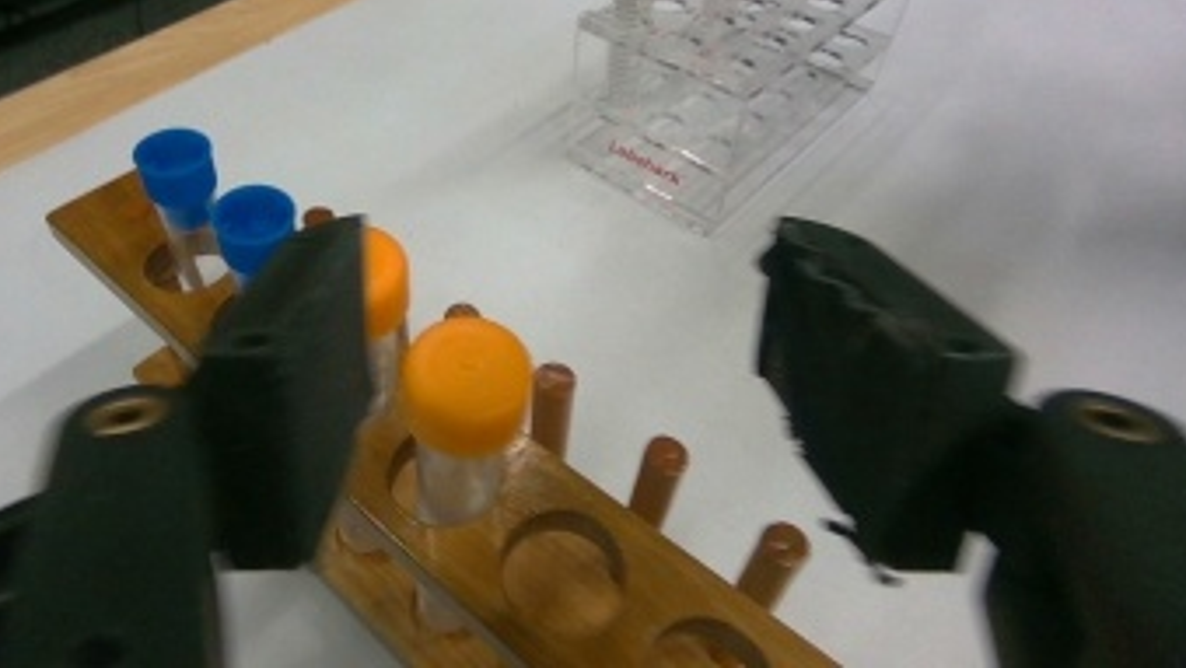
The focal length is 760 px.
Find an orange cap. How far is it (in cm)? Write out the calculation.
Pixel: (467, 365)
Edges: (467, 320), (467, 456)
Span in the image = 456 − 320 = 136 px
Physical span ≈ 2.1 cm
Distance = focal length × physical span ÷ span in the image = 760 × 2.1 ÷ 136 = 11.7 cm
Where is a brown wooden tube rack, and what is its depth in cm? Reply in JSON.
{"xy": [575, 589], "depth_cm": 14.1}
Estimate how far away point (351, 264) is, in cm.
9.3
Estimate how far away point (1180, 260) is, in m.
0.310
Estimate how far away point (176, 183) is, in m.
0.164
